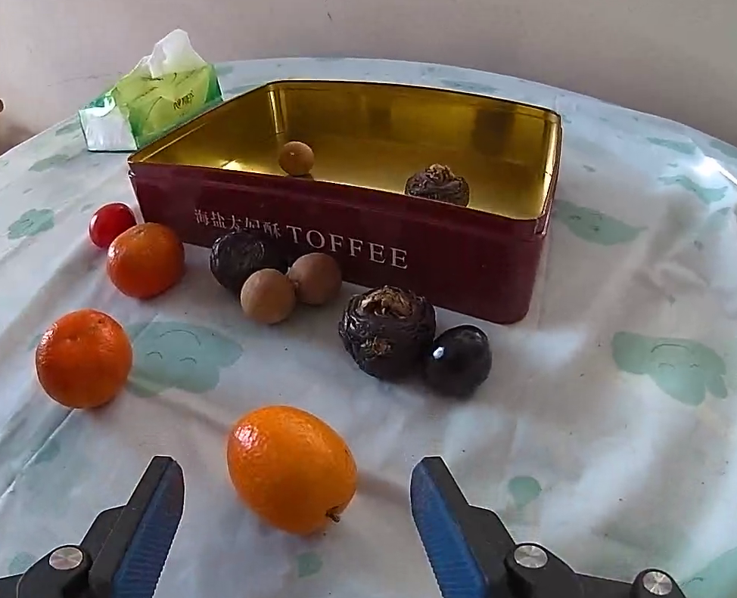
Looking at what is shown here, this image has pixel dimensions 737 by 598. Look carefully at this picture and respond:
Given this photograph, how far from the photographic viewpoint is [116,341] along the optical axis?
16.5 centimetres

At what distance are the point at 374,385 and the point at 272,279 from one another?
0.06 metres

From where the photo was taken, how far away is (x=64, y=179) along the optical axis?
1.214ft

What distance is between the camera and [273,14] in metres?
0.78

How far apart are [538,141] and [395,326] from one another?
0.22 meters

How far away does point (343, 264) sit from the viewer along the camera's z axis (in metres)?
0.22

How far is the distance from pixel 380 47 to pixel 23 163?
59.1 centimetres

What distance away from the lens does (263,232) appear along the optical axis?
8.87 inches

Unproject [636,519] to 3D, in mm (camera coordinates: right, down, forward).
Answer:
(94, 70, 126)

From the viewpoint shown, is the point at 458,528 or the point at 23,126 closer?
the point at 458,528

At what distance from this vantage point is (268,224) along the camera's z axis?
0.741 feet

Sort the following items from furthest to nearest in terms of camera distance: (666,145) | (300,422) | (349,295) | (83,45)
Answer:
(83,45) > (666,145) > (349,295) > (300,422)

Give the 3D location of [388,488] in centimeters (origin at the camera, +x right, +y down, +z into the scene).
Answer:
(0.8, 6.0, 14.1)

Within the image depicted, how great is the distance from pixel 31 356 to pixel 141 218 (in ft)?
0.43

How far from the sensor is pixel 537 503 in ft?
0.44

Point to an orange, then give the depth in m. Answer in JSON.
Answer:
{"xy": [290, 469], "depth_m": 0.118}

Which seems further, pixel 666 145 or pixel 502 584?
pixel 666 145

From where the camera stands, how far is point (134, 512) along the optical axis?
78 mm
